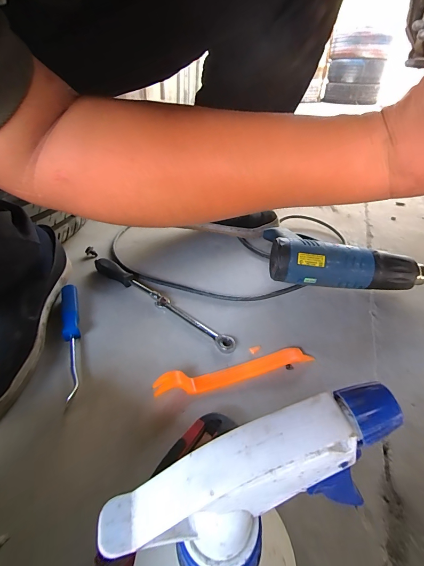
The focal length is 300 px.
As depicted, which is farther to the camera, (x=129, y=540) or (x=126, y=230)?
(x=126, y=230)

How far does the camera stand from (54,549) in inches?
9.83

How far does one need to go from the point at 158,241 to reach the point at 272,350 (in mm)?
352

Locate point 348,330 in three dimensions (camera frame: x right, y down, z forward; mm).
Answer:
(194, 63, 433)

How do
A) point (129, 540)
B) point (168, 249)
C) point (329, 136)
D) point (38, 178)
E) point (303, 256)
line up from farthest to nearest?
point (168, 249)
point (303, 256)
point (38, 178)
point (329, 136)
point (129, 540)

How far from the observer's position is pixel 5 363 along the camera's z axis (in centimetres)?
32.7

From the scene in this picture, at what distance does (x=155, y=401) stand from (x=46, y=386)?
0.419ft

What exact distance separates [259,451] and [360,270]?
1.401 ft

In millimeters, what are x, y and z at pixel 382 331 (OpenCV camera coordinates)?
(243, 65, 434)

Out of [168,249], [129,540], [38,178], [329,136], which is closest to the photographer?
[129,540]

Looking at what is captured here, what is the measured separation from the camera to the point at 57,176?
0.179 m

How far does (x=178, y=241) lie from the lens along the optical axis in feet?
2.089

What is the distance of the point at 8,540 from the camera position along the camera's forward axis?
0.251m

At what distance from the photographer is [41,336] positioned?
1.268ft

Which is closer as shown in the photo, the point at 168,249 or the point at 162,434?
the point at 162,434

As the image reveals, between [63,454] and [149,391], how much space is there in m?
0.094

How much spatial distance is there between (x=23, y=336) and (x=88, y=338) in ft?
0.258

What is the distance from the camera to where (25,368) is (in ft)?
1.134

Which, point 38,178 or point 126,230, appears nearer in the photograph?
point 38,178

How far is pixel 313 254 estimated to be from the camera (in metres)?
0.452

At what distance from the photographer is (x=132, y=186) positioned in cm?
17.9

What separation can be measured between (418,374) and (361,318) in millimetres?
101

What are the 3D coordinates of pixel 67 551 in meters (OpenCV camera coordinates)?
(-0.109, 0.199, 0.248)
